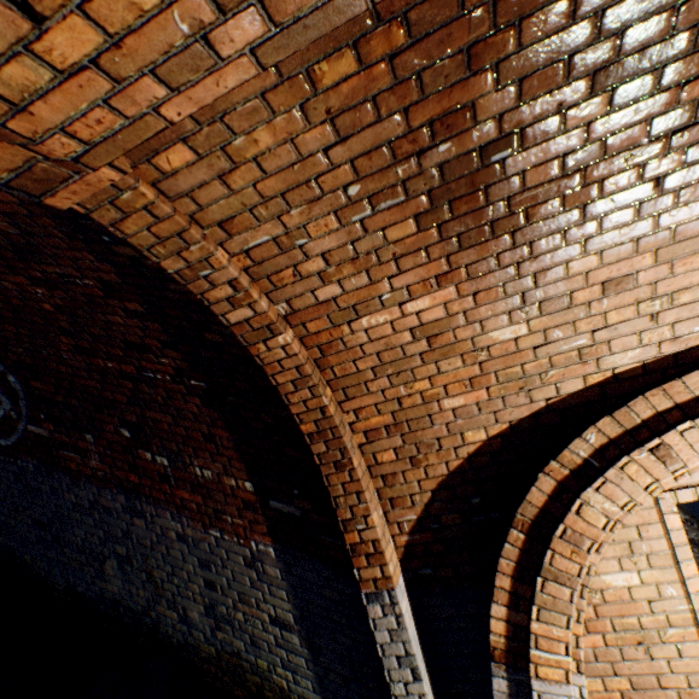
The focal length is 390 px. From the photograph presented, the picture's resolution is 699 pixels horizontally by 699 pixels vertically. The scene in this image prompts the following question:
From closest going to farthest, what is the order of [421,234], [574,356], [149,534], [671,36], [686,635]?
[671,36] < [421,234] < [574,356] < [686,635] < [149,534]

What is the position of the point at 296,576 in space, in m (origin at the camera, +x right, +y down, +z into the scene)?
(-0.43, 1.84, 3.06)

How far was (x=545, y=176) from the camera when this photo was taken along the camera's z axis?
166 cm

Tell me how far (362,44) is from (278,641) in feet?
12.8

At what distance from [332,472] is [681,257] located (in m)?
2.30

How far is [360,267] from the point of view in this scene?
1975 millimetres

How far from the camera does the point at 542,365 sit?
7.53 feet

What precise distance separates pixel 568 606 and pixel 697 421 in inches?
49.4

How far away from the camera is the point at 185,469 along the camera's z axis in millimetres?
3340

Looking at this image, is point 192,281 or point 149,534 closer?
point 192,281

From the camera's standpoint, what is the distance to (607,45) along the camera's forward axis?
4.22 feet

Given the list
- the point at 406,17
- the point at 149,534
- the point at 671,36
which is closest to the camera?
the point at 406,17

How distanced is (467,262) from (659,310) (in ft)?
3.57

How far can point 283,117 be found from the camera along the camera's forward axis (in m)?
1.33

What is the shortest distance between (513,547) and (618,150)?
84.6 inches

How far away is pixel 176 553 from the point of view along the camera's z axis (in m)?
3.41

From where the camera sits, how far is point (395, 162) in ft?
5.09

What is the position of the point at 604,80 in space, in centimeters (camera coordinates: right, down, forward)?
(89, -93, 138)

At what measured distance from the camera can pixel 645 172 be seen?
1.67m

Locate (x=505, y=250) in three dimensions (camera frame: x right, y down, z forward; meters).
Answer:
(0.77, -0.48, 1.92)

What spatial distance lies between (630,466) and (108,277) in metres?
3.27

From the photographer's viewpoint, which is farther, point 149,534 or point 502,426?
point 149,534

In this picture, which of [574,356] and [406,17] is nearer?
[406,17]
